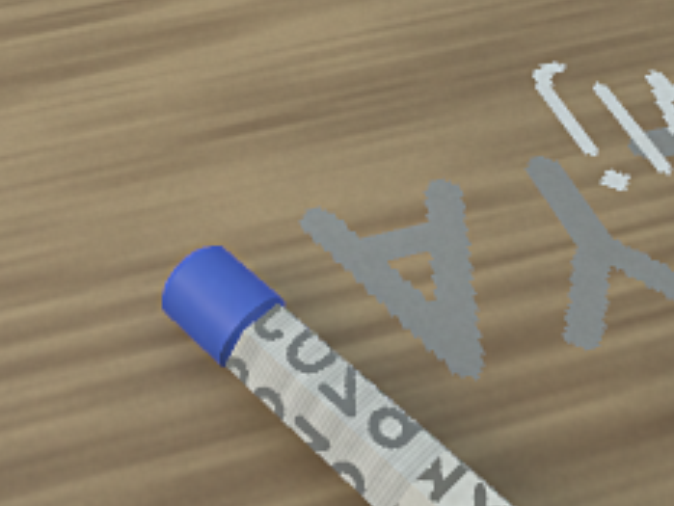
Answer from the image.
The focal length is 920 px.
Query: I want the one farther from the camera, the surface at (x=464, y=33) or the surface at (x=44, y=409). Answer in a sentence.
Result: Looking at the surface at (x=464, y=33) and the surface at (x=44, y=409), the one further back is the surface at (x=464, y=33).
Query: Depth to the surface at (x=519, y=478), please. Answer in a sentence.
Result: The distance between the lens and the surface at (x=519, y=478) is 0.108 m.
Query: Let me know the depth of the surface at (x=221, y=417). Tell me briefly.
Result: The depth at the surface at (x=221, y=417) is 0.107 m.
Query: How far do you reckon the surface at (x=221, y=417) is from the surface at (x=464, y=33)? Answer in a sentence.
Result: The distance of the surface at (x=221, y=417) from the surface at (x=464, y=33) is about 0.078 m.
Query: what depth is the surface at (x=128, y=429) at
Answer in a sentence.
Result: The range from the camera to the surface at (x=128, y=429) is 0.104 m.
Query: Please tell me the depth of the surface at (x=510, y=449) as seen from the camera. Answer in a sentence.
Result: In this image, the depth of the surface at (x=510, y=449) is roughly 0.110 m.
